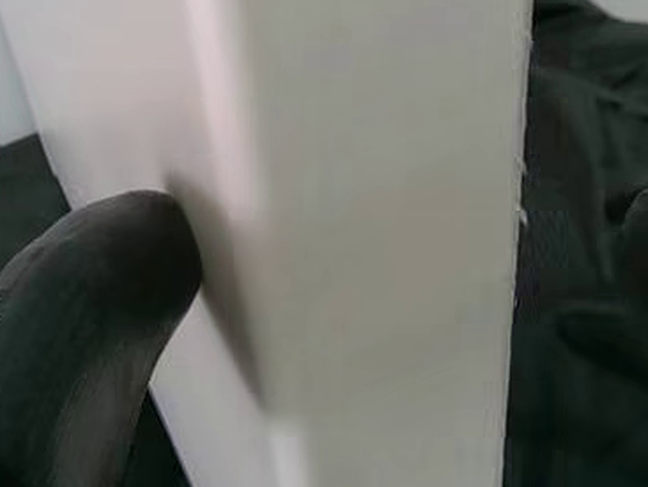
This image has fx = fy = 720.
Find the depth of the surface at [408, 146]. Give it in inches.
3.2 in.
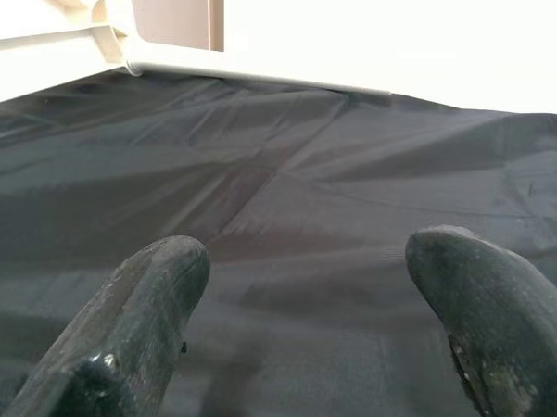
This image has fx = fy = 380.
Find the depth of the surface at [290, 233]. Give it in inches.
10.3 in.
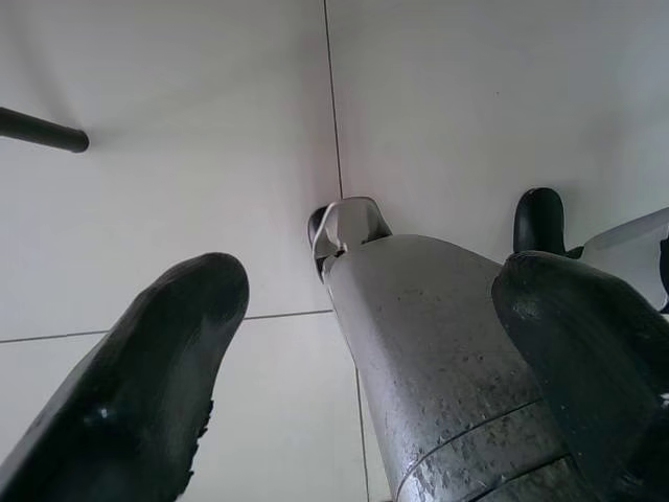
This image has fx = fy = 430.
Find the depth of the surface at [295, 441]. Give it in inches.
27.2 in.
